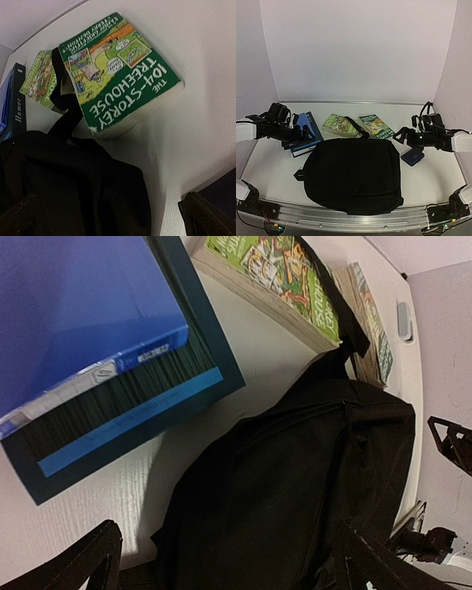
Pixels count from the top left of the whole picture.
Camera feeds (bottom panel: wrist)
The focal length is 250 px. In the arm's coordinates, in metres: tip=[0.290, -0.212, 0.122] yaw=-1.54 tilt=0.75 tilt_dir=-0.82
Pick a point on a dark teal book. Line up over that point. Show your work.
Dark teal book: at (147, 413)
Spot straight below the gripper: (144, 474)
Gap right in the image ≈ -0.007 m
Gap up in the image ≈ 0.050 m
Image right, in the arm's axes = (cos(yaw), sin(yaw)) = (cos(-1.54), sin(-1.54)) = (0.031, -1.000)
Image up, in the arm's axes = (-sin(yaw), cos(yaw)) = (1.000, 0.031)
Move = gap right × image right + gap up × image up = -0.007 × (0.031, -1.000) + 0.050 × (1.000, 0.031) = (0.050, 0.009) m
Goal = tip + move = (0.290, -0.212) + (0.050, 0.009) = (0.340, -0.203) m
Length of the move = √(0.050² + 0.009²) = 0.051 m
Lined up already (within 0.02 m)? 0.051 ≥ 0.02, so no
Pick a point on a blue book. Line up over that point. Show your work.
Blue book: at (73, 317)
Spot straight below the gripper: (144, 474)
Gap right in the image ≈ -0.060 m
Gap up in the image ≈ 0.104 m
Image right, in the arm's axes = (cos(yaw), sin(yaw)) = (cos(-1.54), sin(-1.54)) = (0.031, -1.000)
Image up, in the arm's axes = (-sin(yaw), cos(yaw)) = (1.000, 0.031)
Move = gap right × image right + gap up × image up = -0.060 × (0.031, -1.000) + 0.104 × (1.000, 0.031) = (0.102, 0.063) m
Goal = tip + move = (0.290, -0.212) + (0.102, 0.063) = (0.392, -0.149) m
Length of the move = √(0.102² + 0.063²) = 0.120 m
Lined up already (within 0.02 m)? 0.120 ≥ 0.02, so no
